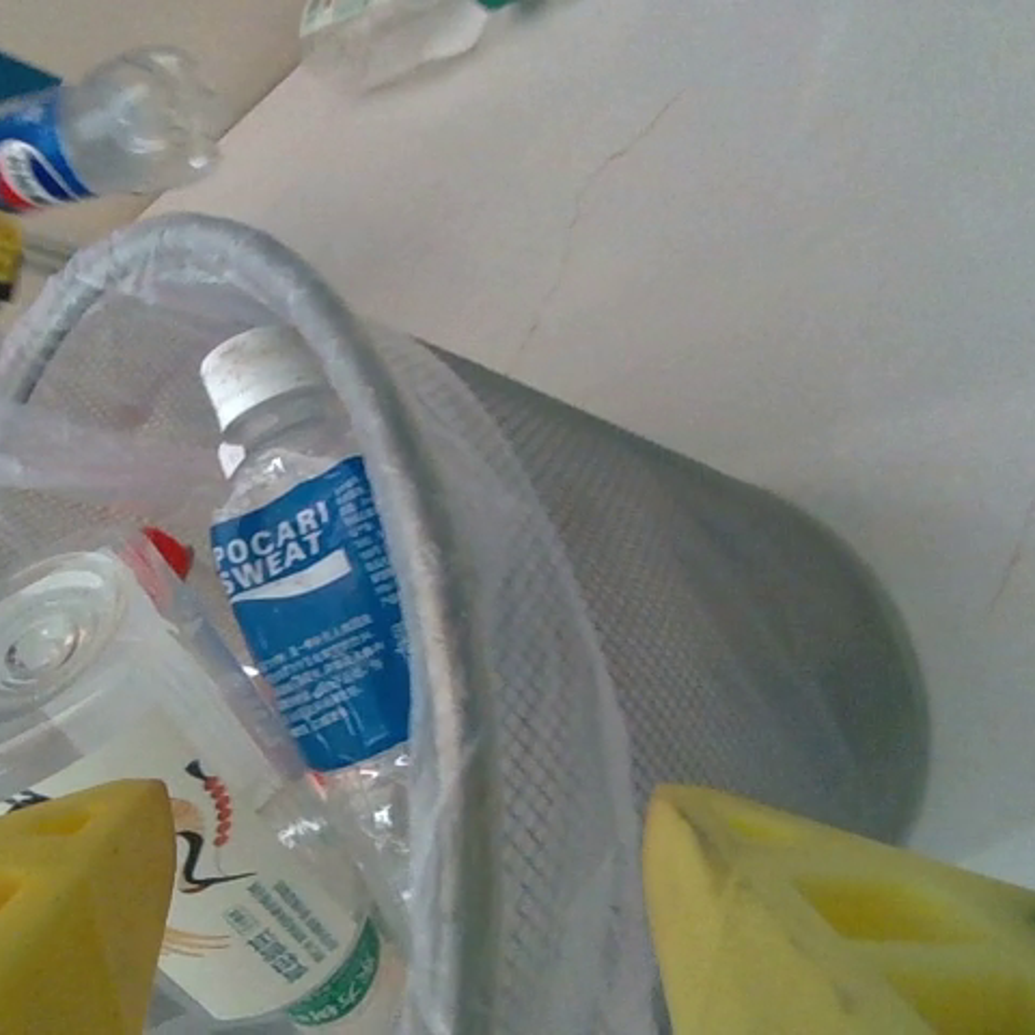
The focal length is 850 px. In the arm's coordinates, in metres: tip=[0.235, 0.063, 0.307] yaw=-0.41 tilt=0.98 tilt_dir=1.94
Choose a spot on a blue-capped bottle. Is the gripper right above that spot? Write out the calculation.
Blue-capped bottle: pixel (126, 130)
Where the gripper would land: (1017, 710)
Gap right in the image ~ -0.282 m
Gap up in the image ~ 0.263 m
Image right, in the arm's axes = (cos(yaw), sin(yaw)) = (cos(-0.41), sin(-0.41)) = (0.917, -0.399)
Image up, in the arm's axes = (-sin(yaw), cos(yaw)) = (0.399, 0.917)
Move = gap right * image right + gap up * image up = -0.282 * (0.917, -0.399) + 0.263 * (0.399, 0.917) = (-0.154, 0.354) m
Target = tip + move = (0.235, 0.063) + (-0.154, 0.354) = (0.081, 0.417) m
Distance to move = sqrt((-0.154)**2 + 0.354**2) = 0.386 m
Lined up (within 0.02 m)? 0.386 >= 0.02, so no
